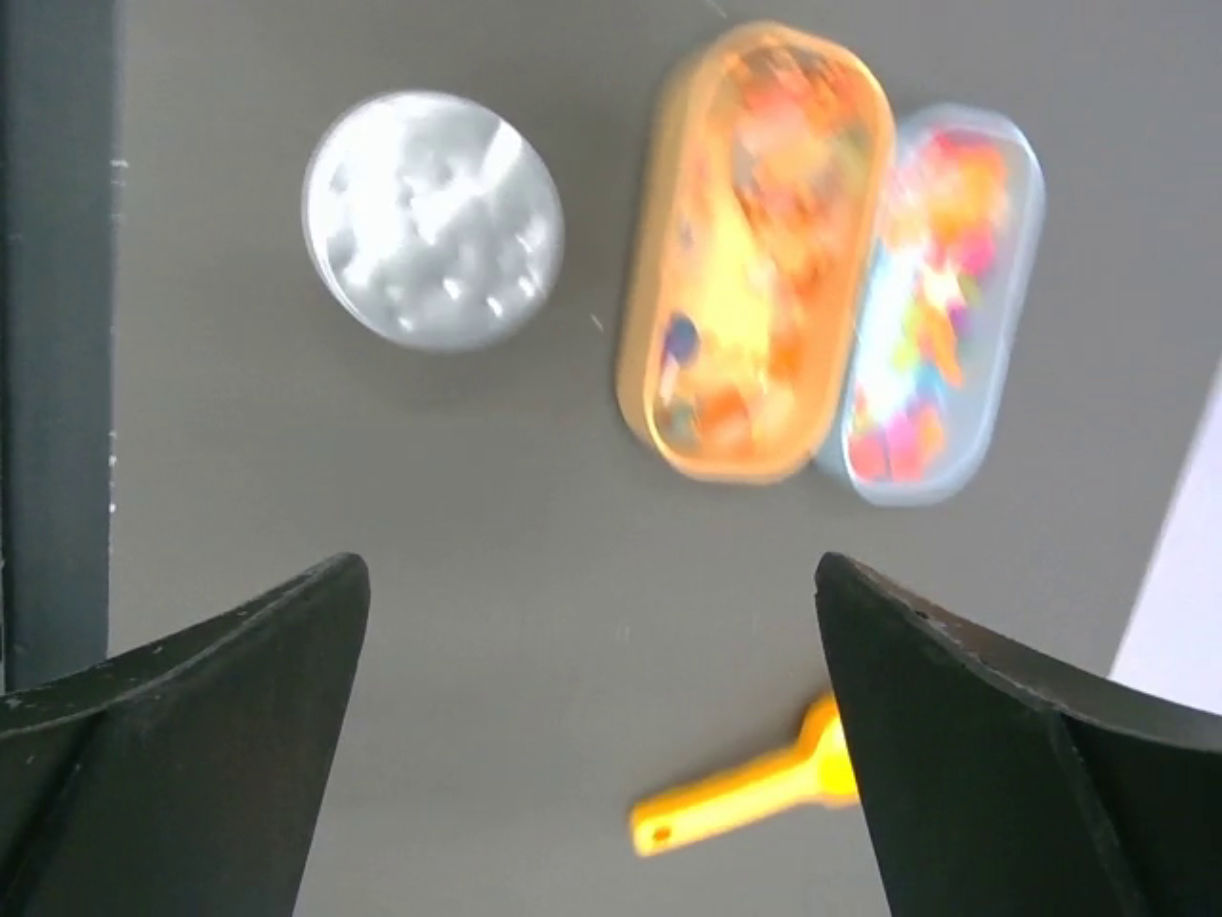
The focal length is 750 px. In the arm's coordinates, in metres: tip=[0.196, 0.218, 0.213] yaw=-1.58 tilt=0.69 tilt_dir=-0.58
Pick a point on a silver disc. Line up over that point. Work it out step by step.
Silver disc: pixel (430, 205)
Where the gripper would land: (407, 379)
Error right in the picture: about 0.000 m
Error up in the picture: about 0.070 m
Picture right, in the arm's axes = (cos(yaw), sin(yaw)) = (cos(-1.58), sin(-1.58)) = (-0.009, -1.000)
Picture up, in the arm's axes = (-sin(yaw), cos(yaw)) = (1.000, -0.009)
Move = error right * picture right + error up * picture up = 0.000 * (-0.009, -1.000) + 0.070 * (1.000, -0.009) = (0.070, -0.001) m
New position = tip + move = (0.196, 0.218) + (0.070, -0.001) = (0.266, 0.217) m
Length of the move = sqrt(0.070^2 + (-0.001)^2) = 0.070 m
Lined up already (within 0.02 m)? 0.070 >= 0.02, so no
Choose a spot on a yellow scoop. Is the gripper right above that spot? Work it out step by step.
Yellow scoop: pixel (812, 772)
Where the gripper would land: (407, 379)
Error right in the picture: about 0.213 m
Error up in the picture: about -0.248 m
Picture right, in the arm's axes = (cos(yaw), sin(yaw)) = (cos(-1.58), sin(-1.58)) = (-0.009, -1.000)
Picture up, in the arm's axes = (-sin(yaw), cos(yaw)) = (1.000, -0.009)
Move = error right * picture right + error up * picture up = 0.213 * (-0.009, -1.000) + (-0.248) * (1.000, -0.009) = (-0.250, -0.211) m
New position = tip + move = (0.196, 0.218) + (-0.250, -0.211) = (-0.054, 0.007) m
Length of the move = sqrt((-0.250)^2 + (-0.211)^2) = 0.327 m
Lined up (within 0.02 m)? 0.327 >= 0.02, so no
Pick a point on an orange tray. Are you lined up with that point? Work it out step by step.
Orange tray: pixel (774, 144)
Where the gripper would land: (407, 379)
Error right in the picture: about 0.164 m
Error up in the picture: about 0.101 m
Picture right, in the arm's axes = (cos(yaw), sin(yaw)) = (cos(-1.58), sin(-1.58)) = (-0.009, -1.000)
Picture up, in the arm's axes = (-sin(yaw), cos(yaw)) = (1.000, -0.009)
Move = error right * picture right + error up * picture up = 0.164 * (-0.009, -1.000) + 0.101 * (1.000, -0.009) = (0.100, -0.165) m
New position = tip + move = (0.196, 0.218) + (0.100, -0.165) = (0.296, 0.053) m
Length of the move = sqrt(0.100^2 + (-0.165)^2) = 0.193 m
Lined up (within 0.02 m)? 0.193 >= 0.02, so no
